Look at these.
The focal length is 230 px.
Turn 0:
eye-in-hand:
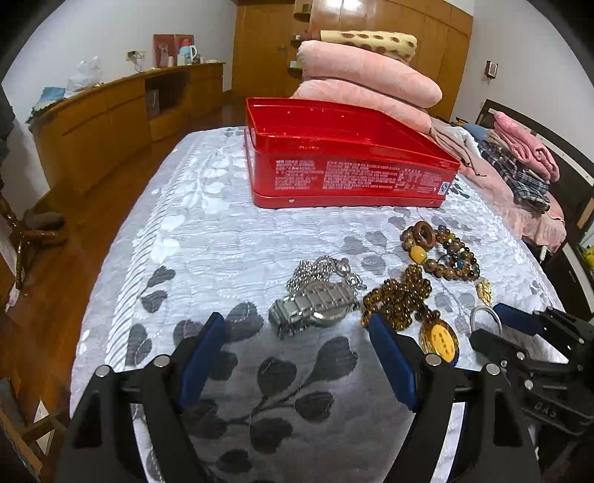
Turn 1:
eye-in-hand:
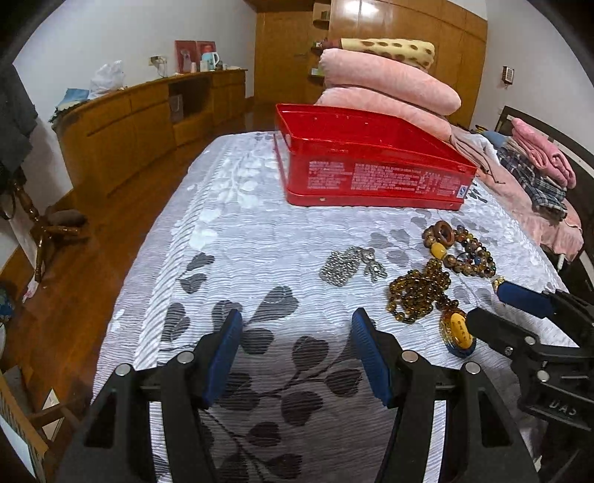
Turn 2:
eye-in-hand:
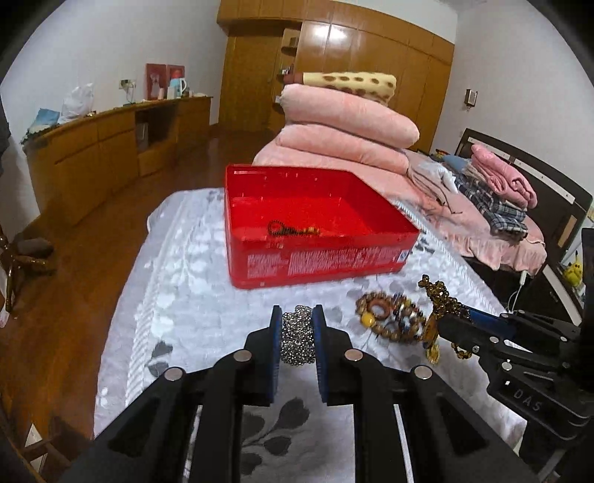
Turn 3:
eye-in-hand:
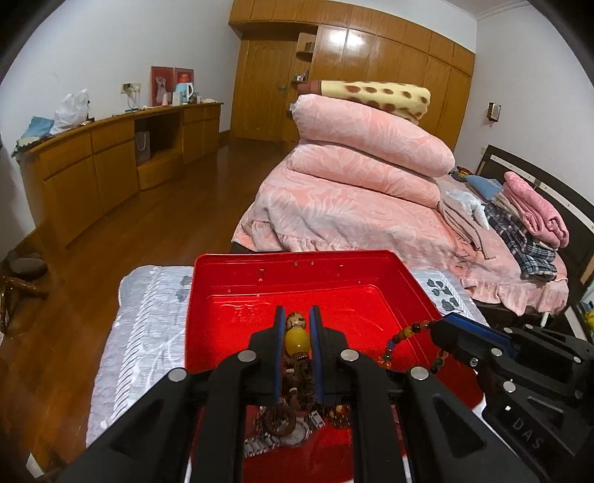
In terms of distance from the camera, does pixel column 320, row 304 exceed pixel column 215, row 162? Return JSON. {"value": false}
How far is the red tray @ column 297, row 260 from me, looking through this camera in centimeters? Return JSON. {"value_cm": 26}
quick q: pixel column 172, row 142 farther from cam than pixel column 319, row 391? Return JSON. {"value": true}
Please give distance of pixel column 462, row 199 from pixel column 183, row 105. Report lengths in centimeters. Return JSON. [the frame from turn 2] {"value_cm": 239}
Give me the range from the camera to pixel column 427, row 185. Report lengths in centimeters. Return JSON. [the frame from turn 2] {"value_cm": 87}
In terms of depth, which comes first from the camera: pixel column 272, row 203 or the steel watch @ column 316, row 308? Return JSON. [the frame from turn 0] {"value": "steel watch @ column 316, row 308"}
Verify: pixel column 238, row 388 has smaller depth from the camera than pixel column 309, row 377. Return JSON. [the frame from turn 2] {"value": true}
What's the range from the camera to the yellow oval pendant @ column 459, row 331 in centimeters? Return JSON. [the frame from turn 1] {"value_cm": 12}
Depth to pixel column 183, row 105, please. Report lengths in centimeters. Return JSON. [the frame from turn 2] {"value_cm": 168}
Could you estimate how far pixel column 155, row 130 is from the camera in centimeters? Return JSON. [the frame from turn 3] {"value_cm": 147}
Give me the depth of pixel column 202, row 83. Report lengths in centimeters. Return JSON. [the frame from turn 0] {"value_cm": 169}
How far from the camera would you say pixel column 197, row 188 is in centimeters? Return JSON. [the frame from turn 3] {"value_cm": 160}
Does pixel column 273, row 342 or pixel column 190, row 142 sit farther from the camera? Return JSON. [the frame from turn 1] {"value": "pixel column 190, row 142"}
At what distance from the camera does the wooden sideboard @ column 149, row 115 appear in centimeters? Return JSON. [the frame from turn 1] {"value_cm": 109}
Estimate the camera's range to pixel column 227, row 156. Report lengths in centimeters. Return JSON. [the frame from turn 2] {"value_cm": 212}
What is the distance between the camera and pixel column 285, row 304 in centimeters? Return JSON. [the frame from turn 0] {"value_cm": 12}
